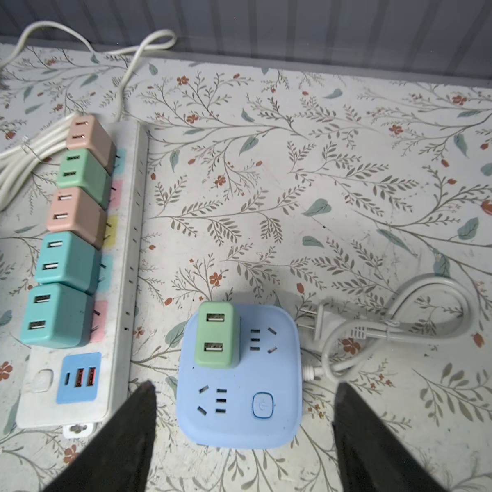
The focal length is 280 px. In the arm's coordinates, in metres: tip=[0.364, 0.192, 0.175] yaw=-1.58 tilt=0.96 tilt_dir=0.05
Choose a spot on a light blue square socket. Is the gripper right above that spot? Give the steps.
Light blue square socket: pixel (240, 408)
Where the gripper would land: (258, 396)
Offset right in the image ≈ -0.013 m
Offset up in the image ≈ -0.007 m
Image right, in the arm's axes = (cos(yaw), sin(yaw)) = (cos(-1.58), sin(-1.58)) = (-0.009, -1.000)
Image up, in the arm's axes = (-sin(yaw), cos(yaw)) = (1.000, -0.009)
Move = offset right × image right + offset up × image up = -0.013 × (-0.009, -1.000) + (-0.007) × (1.000, -0.009) = (-0.007, 0.013) m
New position = tip + move = (0.364, 0.192) + (-0.007, 0.013) = (0.357, 0.205) m
Length of the move = √((-0.007)² + 0.013²) = 0.015 m
Lined up (within 0.02 m)? 0.015 < 0.02, so yes
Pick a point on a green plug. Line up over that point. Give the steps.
Green plug: pixel (215, 335)
Where the gripper would land: (258, 396)
Offset right in the image ≈ -0.025 m
Offset up in the image ≈ 0.035 m
Image right, in the arm's axes = (cos(yaw), sin(yaw)) = (cos(-1.58), sin(-1.58)) = (-0.009, -1.000)
Image up, in the arm's axes = (-sin(yaw), cos(yaw)) = (1.000, -0.009)
Move = offset right × image right + offset up × image up = -0.025 × (-0.009, -1.000) + 0.035 × (1.000, -0.009) = (0.035, 0.025) m
New position = tip + move = (0.364, 0.192) + (0.035, 0.025) = (0.399, 0.217) m
Length of the move = √(0.035² + 0.025²) = 0.043 m
Lined up before moving (within 0.02 m)? 0.043 ≥ 0.02, so no
